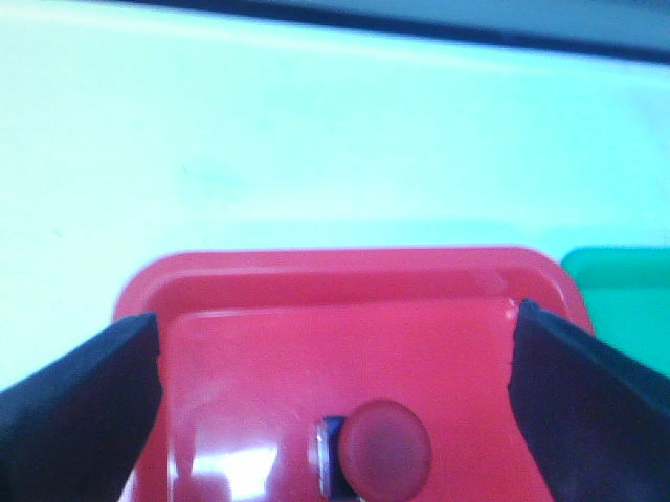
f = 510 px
(1) Do you think point (404,411) or point (551,457) is closer to the camera?
Solution: Point (551,457) sits closer.
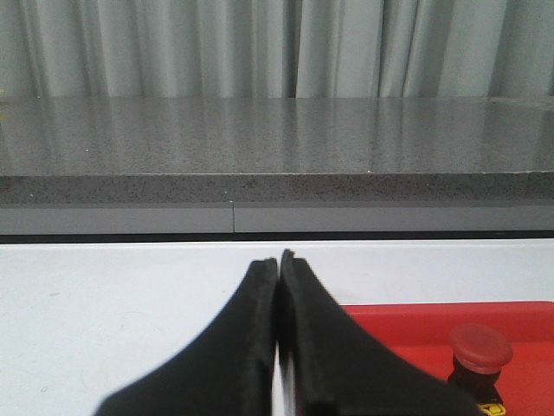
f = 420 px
(2) Do you think point (104,342) or point (385,293) is closer to the camera?
Solution: Point (104,342) sits closer.
